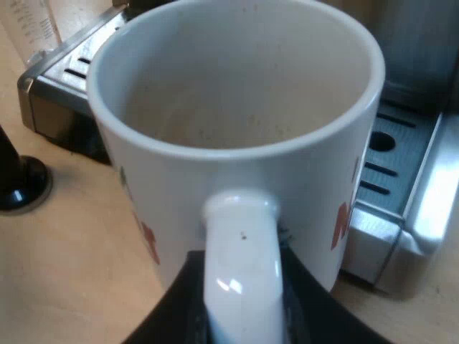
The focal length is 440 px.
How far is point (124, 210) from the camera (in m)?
0.333
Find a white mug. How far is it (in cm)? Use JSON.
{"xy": [233, 107], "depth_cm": 17.4}
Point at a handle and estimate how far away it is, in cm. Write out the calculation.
Position in the image: (242, 279)
Edge pixels: (205, 268), (280, 266)
Size in pixels = √((280 − 205)² + (268 − 266)²) = 75 px
True size ≈ 1.6 cm
Distance from the camera = focal length × true size / size in pixels = 440 × 1.6 / 75 = 9.4 cm
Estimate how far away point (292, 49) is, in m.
0.156
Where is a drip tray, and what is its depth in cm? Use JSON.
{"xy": [410, 173], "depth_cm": 27.9}
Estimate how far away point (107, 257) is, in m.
0.307
